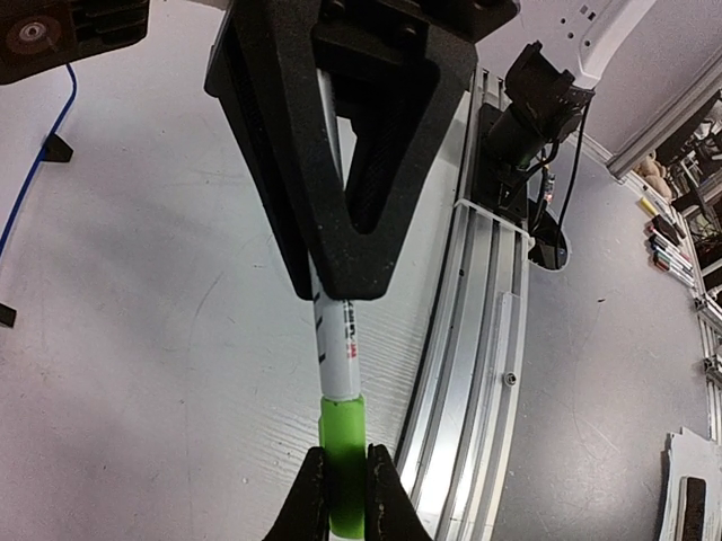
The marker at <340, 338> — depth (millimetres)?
90 mm

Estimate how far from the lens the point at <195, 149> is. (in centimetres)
32.5 cm

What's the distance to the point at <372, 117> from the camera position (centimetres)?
11.4 cm

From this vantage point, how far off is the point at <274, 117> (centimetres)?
8.0 cm

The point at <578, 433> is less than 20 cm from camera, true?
no

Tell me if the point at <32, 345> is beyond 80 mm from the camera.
yes

